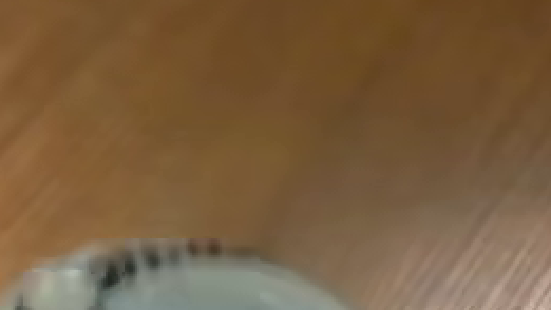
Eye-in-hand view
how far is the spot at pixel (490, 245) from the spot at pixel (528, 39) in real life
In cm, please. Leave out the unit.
8.2

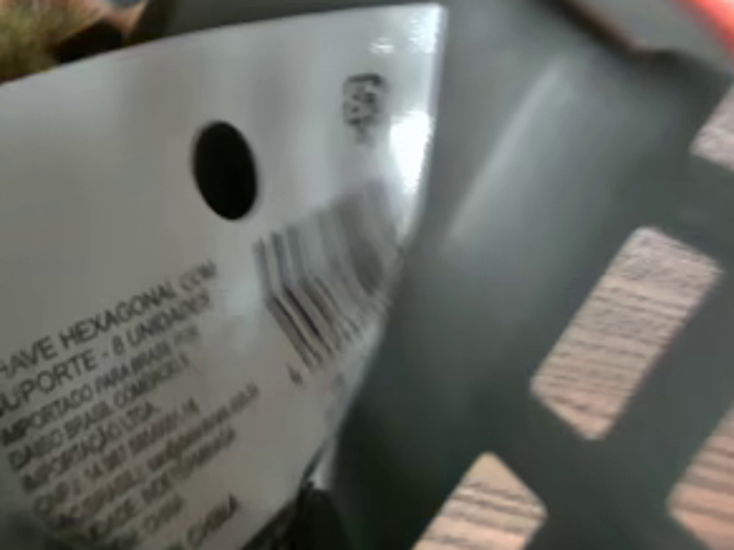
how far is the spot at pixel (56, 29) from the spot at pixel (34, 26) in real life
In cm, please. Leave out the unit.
0.2

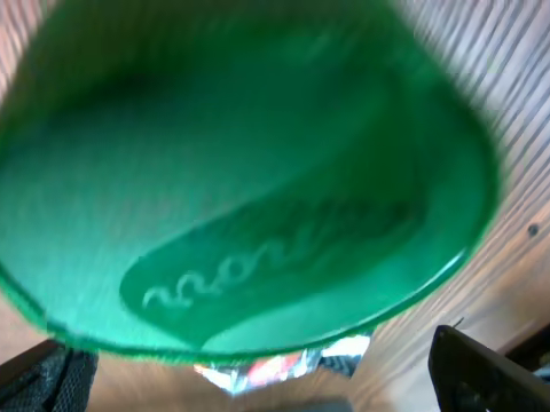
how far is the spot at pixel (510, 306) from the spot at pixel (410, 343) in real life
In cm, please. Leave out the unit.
8.8

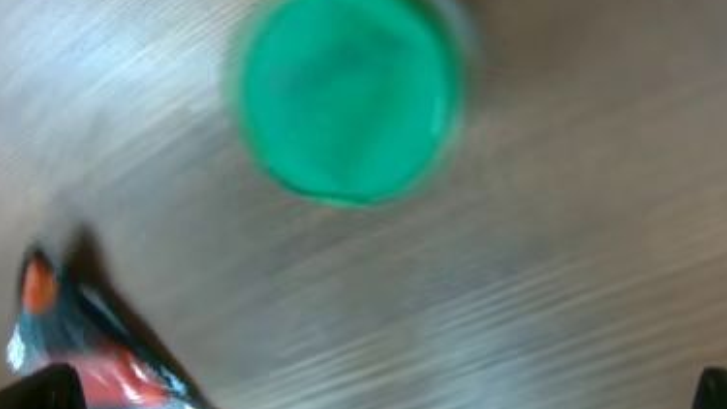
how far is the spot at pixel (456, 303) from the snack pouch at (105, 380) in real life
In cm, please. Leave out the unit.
18.1

